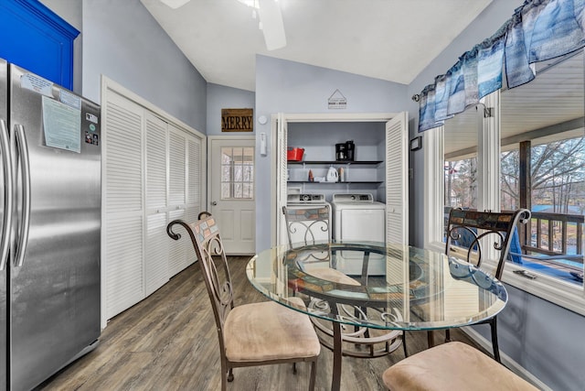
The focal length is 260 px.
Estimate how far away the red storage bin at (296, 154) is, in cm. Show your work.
Opposite edges: (286, 154), (304, 154)
True size ≈ 27.1 cm
Size in pixels = 304 - 286 = 18 px
Distance = focal length * true size / size in pixels = 260 * 27.1 / 18 = 391.4 cm
